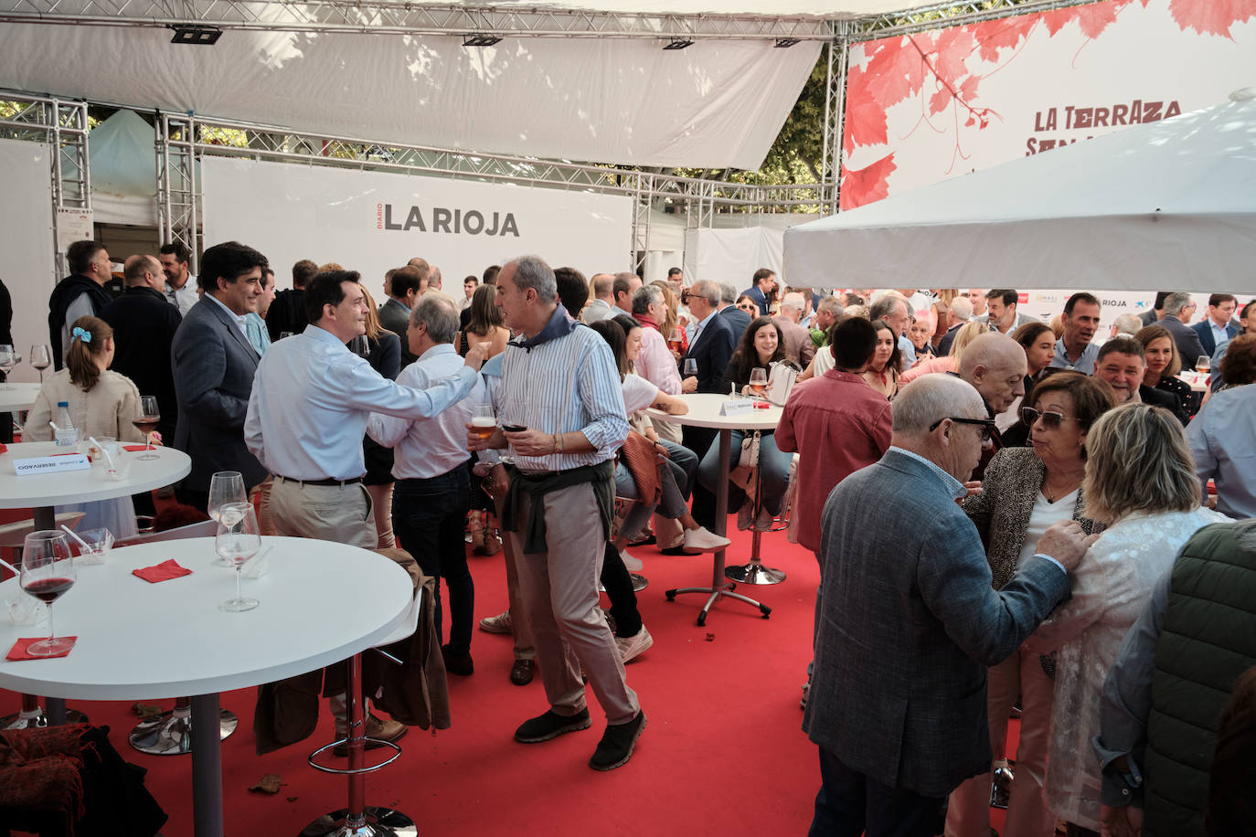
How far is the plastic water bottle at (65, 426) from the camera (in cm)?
358.2
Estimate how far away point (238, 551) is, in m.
2.055
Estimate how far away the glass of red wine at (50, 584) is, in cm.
179.0
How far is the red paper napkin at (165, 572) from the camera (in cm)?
225.0
